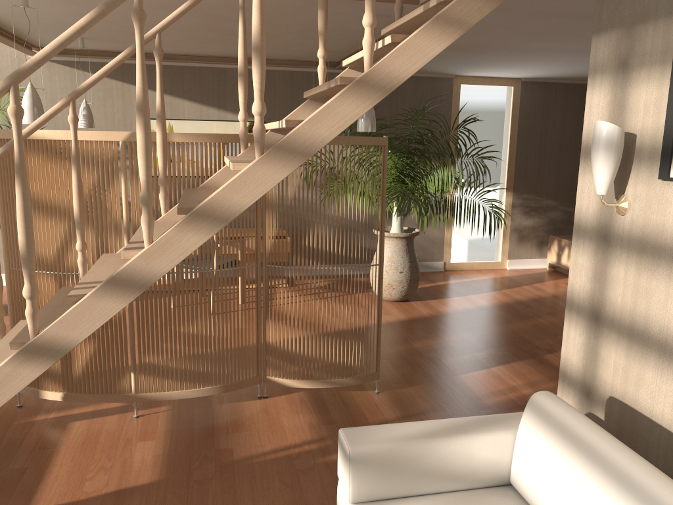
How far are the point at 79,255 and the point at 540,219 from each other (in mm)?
6092

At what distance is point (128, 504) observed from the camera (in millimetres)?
2610

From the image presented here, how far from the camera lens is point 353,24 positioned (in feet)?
14.4

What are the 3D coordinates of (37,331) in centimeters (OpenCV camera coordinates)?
(-111, 29, 217)

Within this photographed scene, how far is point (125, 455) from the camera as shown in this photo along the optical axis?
3010 millimetres

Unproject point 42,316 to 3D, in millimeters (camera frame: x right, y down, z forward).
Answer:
(-1274, 278, 2525)

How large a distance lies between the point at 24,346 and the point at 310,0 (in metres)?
2.66

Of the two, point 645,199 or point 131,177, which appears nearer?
point 645,199

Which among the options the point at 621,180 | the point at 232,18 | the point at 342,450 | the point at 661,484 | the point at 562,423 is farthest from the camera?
the point at 232,18

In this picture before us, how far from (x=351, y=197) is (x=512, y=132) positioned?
2.32 m

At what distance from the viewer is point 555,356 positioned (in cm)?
452

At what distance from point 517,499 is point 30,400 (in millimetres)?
2968

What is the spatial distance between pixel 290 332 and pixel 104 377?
1.10 meters

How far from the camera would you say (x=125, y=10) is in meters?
4.07

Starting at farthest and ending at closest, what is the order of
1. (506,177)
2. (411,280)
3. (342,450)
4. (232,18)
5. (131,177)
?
(506,177) → (411,280) → (232,18) → (131,177) → (342,450)

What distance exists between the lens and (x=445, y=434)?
6.96 ft

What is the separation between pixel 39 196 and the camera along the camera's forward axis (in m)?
3.17

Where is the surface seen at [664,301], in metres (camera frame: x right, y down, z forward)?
(1.16, 0.17, 2.06)

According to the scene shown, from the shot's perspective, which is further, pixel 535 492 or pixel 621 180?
pixel 621 180

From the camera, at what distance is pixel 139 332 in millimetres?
3326

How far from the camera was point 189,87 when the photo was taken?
637 centimetres

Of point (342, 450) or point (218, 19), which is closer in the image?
point (342, 450)

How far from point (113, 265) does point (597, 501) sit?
220cm
